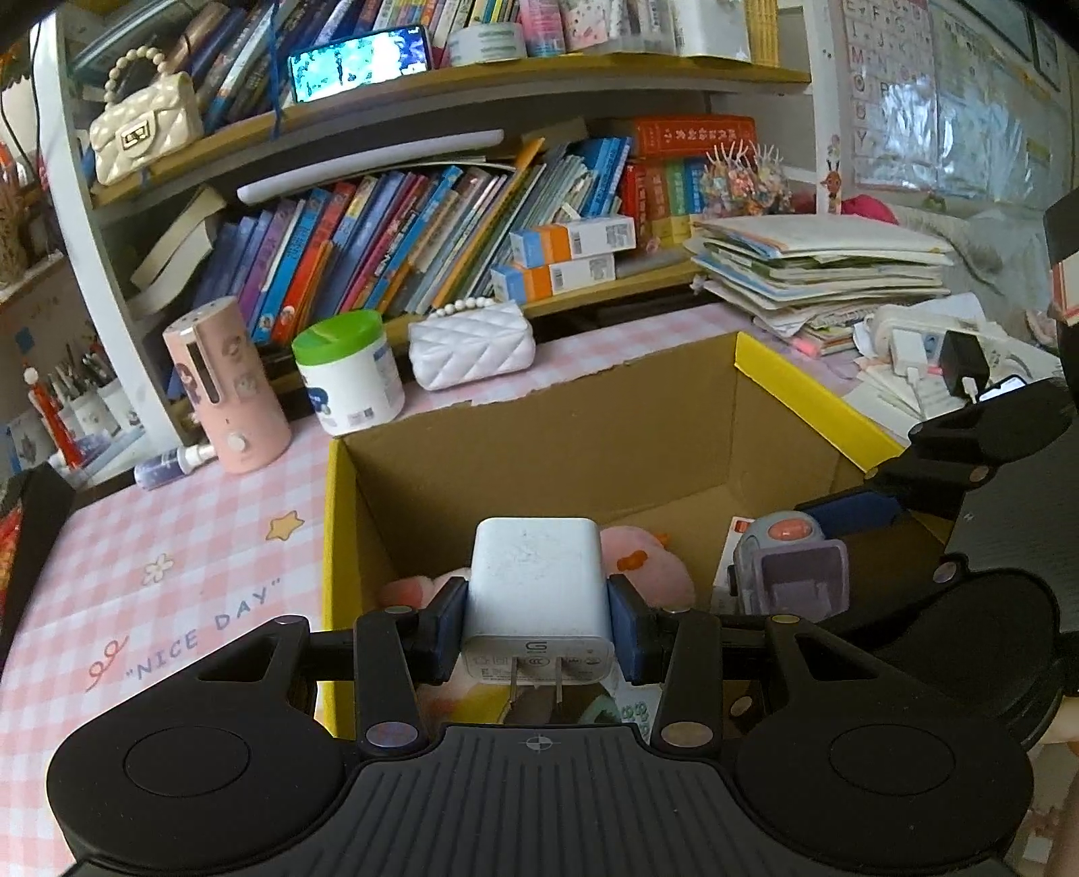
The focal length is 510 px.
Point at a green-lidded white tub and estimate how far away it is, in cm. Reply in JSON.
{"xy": [348, 372], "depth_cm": 42.3}
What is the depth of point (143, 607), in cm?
31.4
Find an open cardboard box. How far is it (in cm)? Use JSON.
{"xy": [803, 395], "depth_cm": 23.2}
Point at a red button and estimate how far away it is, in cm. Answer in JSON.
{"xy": [792, 527], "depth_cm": 17.1}
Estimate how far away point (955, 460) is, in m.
0.133
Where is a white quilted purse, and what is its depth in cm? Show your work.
Pixel: (473, 345)
Edges: (409, 355), (530, 325)
Apparent size = sqrt((530 - 409)**2 + (355 - 325)**2) = 125 px
Physical size ~ 12.3 cm
Distance from the camera = focal length * physical size / apparent size = 510 * 12.3 / 125 = 50.2 cm
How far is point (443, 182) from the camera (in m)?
0.511
